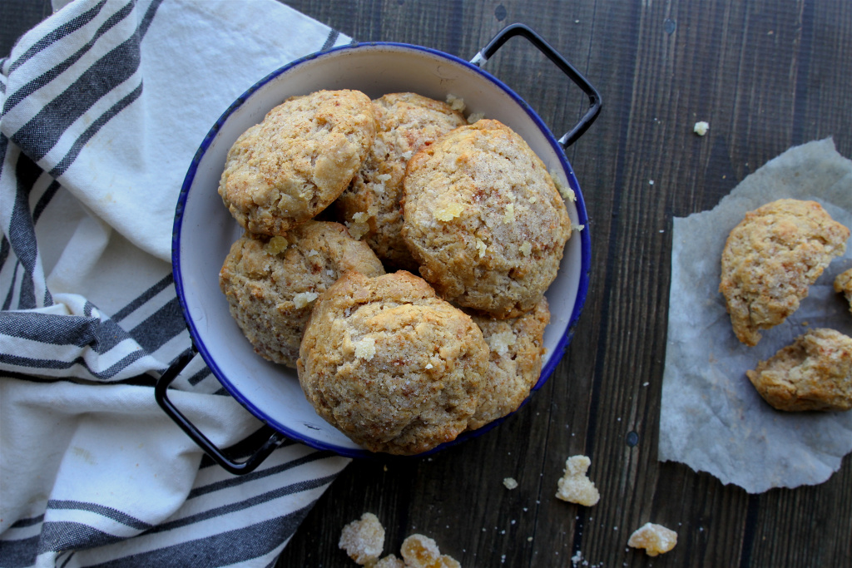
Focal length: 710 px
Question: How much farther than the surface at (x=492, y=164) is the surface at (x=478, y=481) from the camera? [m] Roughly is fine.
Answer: Approximately 0.10 meters

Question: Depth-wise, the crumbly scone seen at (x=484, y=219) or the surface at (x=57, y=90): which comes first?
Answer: The crumbly scone seen at (x=484, y=219)

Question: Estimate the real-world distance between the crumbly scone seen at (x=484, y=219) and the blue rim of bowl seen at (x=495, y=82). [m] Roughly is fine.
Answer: Approximately 0.08 meters

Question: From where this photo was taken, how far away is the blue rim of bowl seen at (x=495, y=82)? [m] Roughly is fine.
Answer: Approximately 0.34 meters

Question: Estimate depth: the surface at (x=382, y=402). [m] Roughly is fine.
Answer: Approximately 0.29 meters

